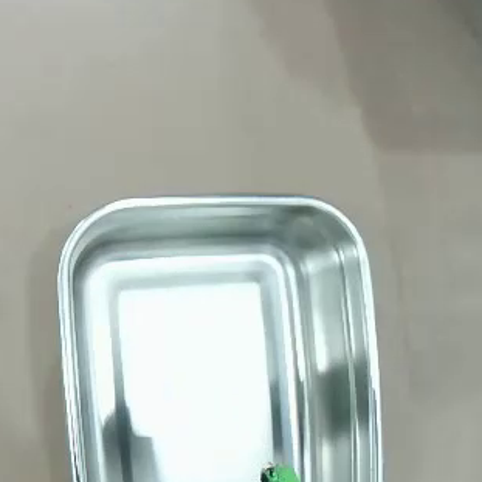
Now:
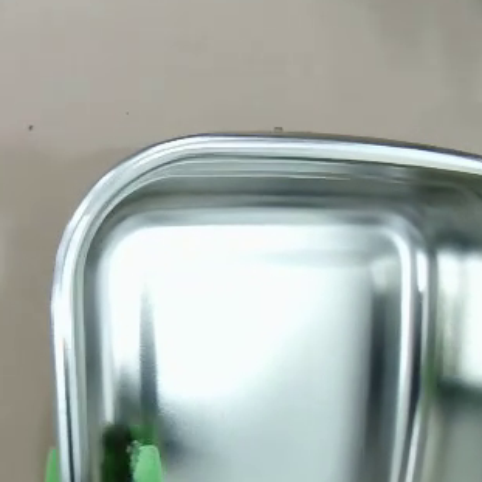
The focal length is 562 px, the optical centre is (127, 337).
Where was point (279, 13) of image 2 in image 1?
[213, 132]
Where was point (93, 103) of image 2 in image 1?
[103, 192]
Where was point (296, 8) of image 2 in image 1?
[224, 127]
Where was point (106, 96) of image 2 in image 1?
[111, 188]
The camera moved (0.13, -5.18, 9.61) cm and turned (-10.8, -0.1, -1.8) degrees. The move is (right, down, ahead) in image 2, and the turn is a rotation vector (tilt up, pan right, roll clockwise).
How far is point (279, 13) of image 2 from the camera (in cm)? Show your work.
Match in image 1: (213, 132)
Lens distortion: too large to triangulate
Depth ~ 14.6 cm
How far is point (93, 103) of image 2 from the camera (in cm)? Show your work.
Match in image 1: (103, 192)
Lens distortion: too large to triangulate
Depth ~ 14.5 cm
